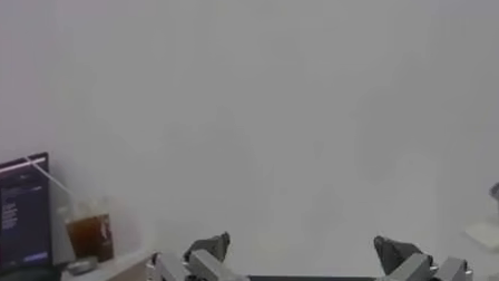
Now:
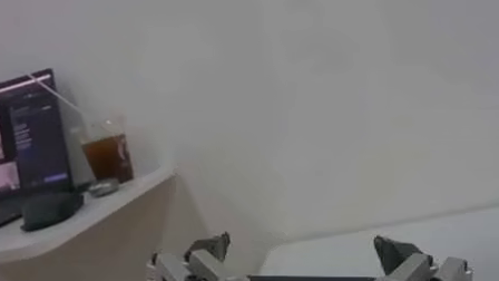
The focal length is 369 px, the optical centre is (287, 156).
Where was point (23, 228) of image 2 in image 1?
out of view
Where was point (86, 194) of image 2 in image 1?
[64, 272]
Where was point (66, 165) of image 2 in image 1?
[48, 244]
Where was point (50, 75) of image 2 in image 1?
[45, 158]
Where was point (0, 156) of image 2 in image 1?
out of view
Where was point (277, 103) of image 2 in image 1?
[256, 186]
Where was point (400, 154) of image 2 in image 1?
[371, 235]
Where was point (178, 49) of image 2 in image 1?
[167, 136]
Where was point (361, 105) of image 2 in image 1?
[333, 188]
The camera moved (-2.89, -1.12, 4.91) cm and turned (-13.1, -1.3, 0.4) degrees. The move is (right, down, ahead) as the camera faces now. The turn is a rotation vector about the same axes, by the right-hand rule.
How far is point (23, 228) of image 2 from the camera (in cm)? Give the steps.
In image 1: out of view, so can't triangulate
Estimated depth ~ 50.6 cm
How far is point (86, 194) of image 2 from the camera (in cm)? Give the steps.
In image 1: (64, 272)
Lens distortion: small
With the camera's turn undone = (64, 272) rotated by (13.1, 1.3, -0.4) degrees = (85, 185)
Disparity in y = 185 - 194 = -9 px, too small to triangulate
Estimated depth ~ 66.5 cm
